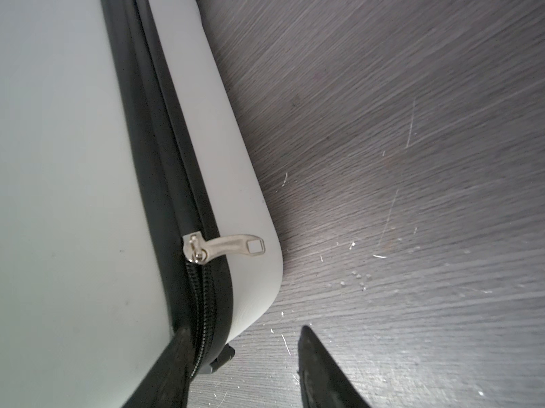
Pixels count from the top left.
Operator: Tell me the sideways distance I'd have to cover to line up with the silver zipper slider.
Robot: 0.021 meters left
Operator: How far must you still advance to be level with the silver zipper slider?
Robot: around 0.027 meters
Operator: Up-down offset from the TCP line to the silver zipper slider, per the wrist camera?
Robot: 0.020 meters up
